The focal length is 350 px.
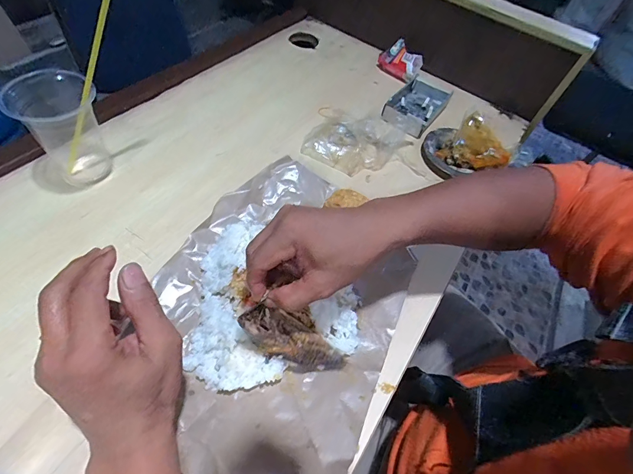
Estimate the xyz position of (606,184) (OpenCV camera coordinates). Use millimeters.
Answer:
(268, -49, 320)

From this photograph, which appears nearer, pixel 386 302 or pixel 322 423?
pixel 322 423

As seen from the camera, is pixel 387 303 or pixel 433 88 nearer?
pixel 387 303

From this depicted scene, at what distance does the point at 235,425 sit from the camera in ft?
1.032

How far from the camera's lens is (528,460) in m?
0.235

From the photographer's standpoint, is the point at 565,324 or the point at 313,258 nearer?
the point at 313,258

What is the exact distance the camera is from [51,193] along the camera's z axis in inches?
17.36

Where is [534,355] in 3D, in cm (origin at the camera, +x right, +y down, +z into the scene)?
(74.4, 40.6, 118.5)

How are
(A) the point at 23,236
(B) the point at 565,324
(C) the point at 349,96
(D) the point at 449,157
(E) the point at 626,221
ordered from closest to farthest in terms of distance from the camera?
(E) the point at 626,221 → (A) the point at 23,236 → (D) the point at 449,157 → (C) the point at 349,96 → (B) the point at 565,324

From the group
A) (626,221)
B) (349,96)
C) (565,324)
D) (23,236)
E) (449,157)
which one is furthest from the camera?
(565,324)

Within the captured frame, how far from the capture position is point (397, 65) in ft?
2.262

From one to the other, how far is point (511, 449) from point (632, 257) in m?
0.176

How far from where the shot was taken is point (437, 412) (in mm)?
389

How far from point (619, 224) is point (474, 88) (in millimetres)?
765

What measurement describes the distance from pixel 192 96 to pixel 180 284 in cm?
36.9

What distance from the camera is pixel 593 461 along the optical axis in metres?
0.197

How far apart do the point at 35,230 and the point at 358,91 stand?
557 millimetres

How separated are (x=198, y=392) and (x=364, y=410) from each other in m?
0.161

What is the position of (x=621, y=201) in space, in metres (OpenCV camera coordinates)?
(0.267, -0.031, 0.304)

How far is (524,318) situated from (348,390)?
1.167 m

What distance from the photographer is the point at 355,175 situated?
1.764ft

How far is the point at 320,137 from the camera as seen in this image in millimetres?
552

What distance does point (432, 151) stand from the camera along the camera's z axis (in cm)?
57.8
